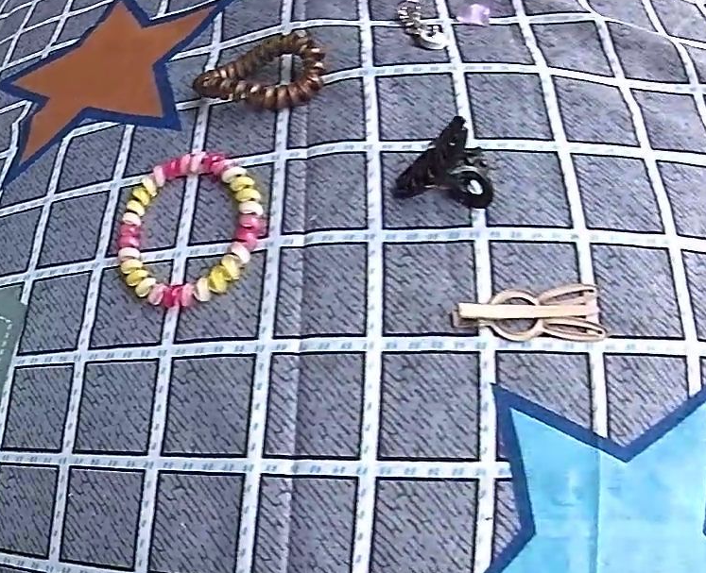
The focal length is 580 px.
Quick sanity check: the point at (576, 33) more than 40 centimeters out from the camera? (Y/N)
N
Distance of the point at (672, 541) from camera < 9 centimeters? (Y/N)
N
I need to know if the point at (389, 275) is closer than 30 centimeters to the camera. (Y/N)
Y
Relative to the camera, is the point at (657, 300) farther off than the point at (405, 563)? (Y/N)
Y
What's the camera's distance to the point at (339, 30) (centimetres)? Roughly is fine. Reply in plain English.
27 centimeters, roughly.
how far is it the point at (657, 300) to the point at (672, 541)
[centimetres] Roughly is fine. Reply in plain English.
It comes to 8 centimeters.
